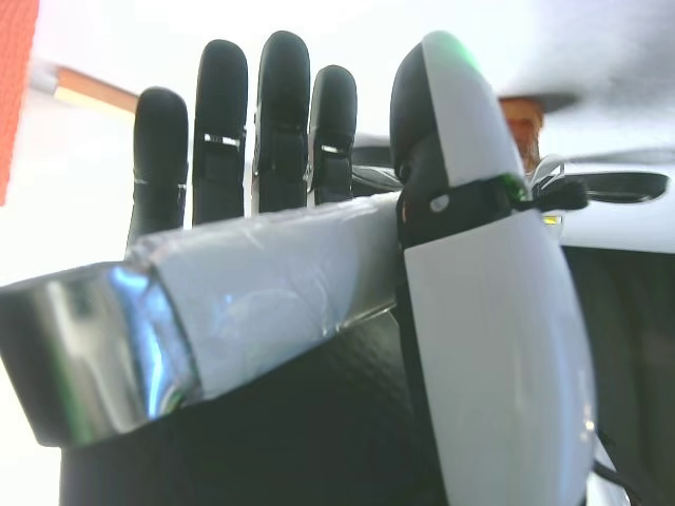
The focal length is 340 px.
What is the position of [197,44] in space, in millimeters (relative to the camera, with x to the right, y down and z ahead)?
(-80, -129, 184)

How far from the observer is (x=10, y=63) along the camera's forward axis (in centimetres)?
14.4

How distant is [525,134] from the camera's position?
18.4cm

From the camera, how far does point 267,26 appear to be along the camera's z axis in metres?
0.161

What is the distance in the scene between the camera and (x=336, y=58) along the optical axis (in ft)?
0.584

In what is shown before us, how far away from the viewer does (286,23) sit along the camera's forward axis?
0.157 meters

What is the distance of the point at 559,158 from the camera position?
0.238 meters

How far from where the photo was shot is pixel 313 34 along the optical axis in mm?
161

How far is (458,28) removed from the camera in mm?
139

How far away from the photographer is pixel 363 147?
0.946ft
